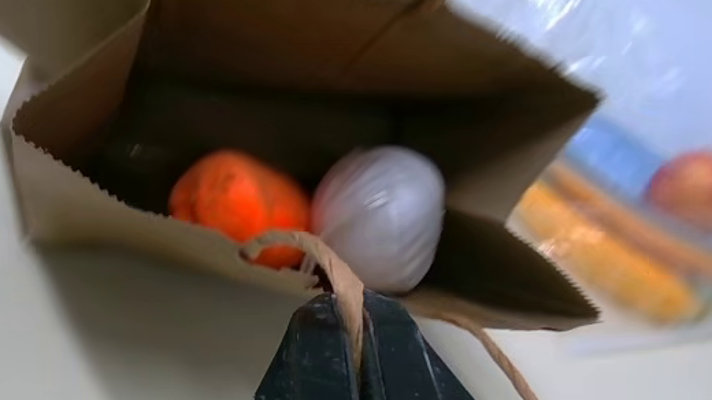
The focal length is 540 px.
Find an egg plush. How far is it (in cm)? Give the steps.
Location: (378, 202)
Endpoints: (338, 163), (433, 257)
Size in pixels = sqrt((433 - 338)^2 + (257 - 163)^2) = 134 px
Real size ≈ 5.4 cm
Depth = focal length * real size / size in pixels = 540 * 5.4 / 134 = 21.8 cm
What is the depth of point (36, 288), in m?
0.231
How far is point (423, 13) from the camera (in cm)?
16.8
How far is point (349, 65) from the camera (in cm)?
20.6
